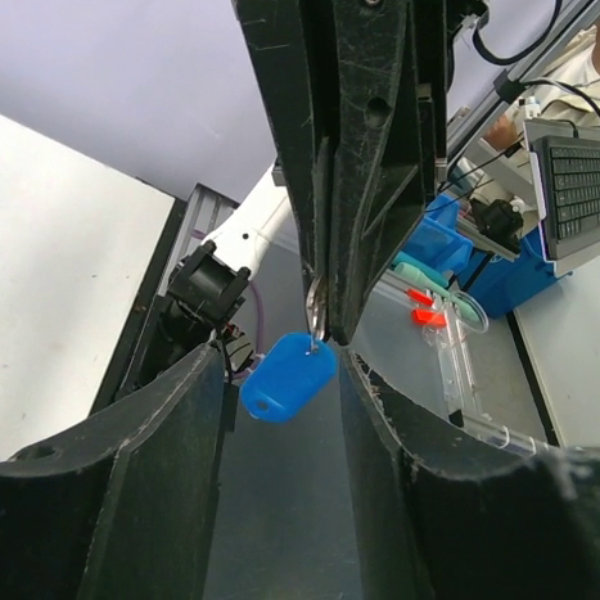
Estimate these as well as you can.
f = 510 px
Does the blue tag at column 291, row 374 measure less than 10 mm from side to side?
no
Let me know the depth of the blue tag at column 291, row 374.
6.8 in
